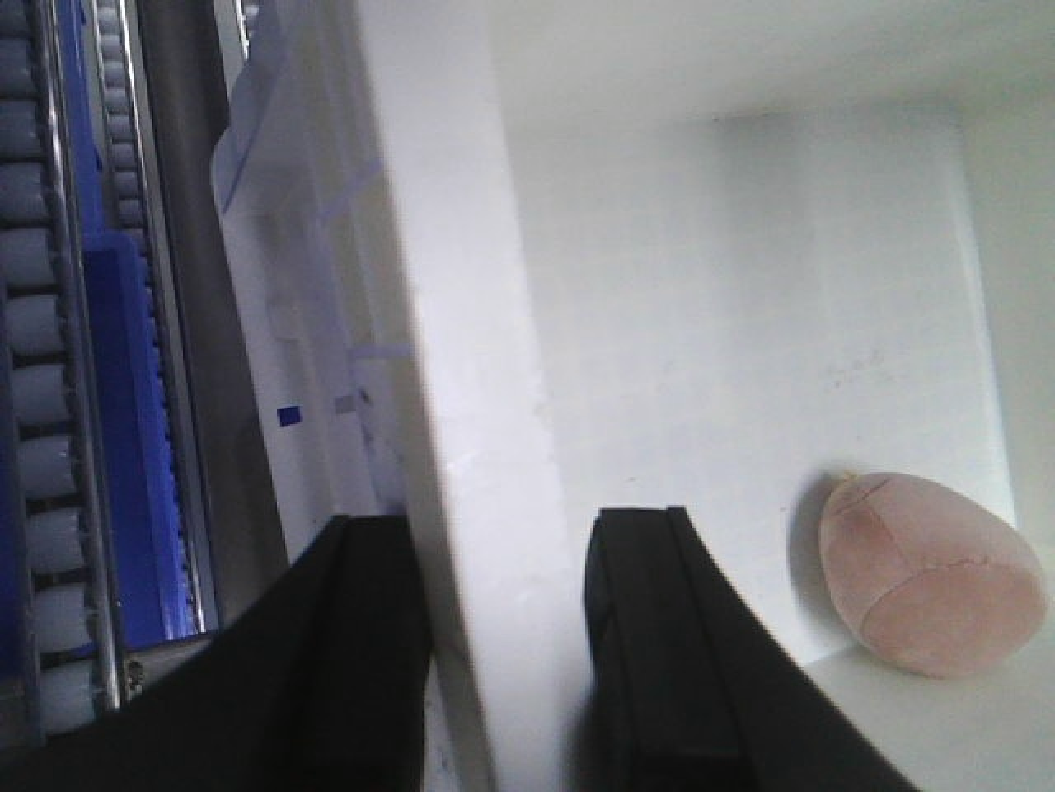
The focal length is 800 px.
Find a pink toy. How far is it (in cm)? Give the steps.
Pixel: (932, 570)
Endpoints: (885, 660), (965, 499)
Apparent size = √((965 − 885)² + (660 − 499)²) = 180 px
Physical size ≈ 8.2 cm
Depth = focal length × physical size / apparent size = 800 × 8.2 / 180 = 36.4 cm
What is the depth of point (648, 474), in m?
0.350
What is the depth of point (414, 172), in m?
0.104
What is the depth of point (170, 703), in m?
0.071
